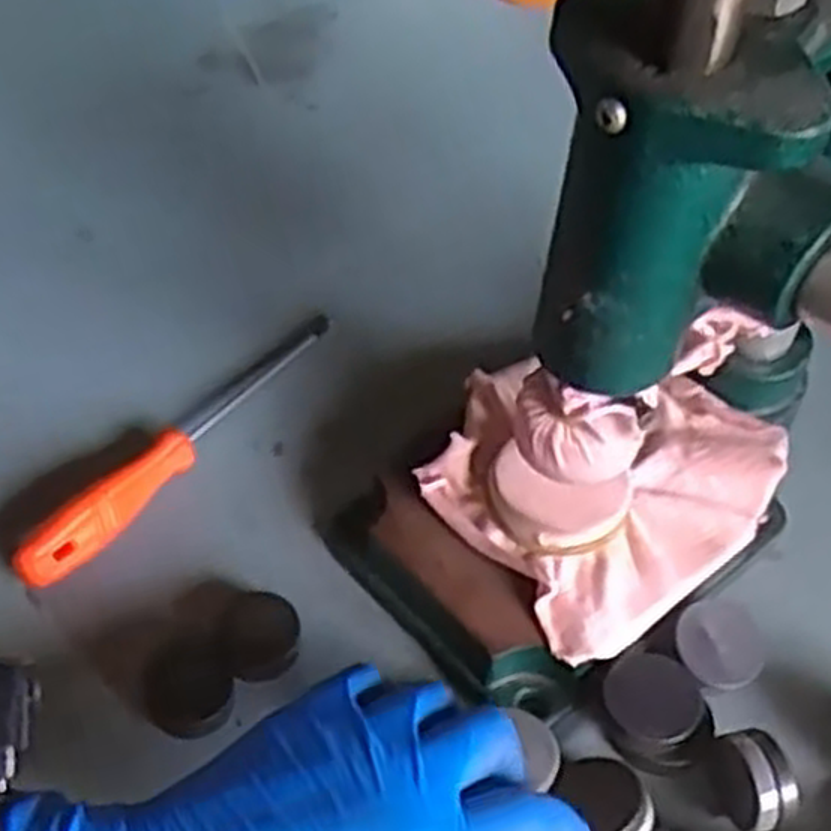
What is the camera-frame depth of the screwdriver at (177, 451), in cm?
45.8
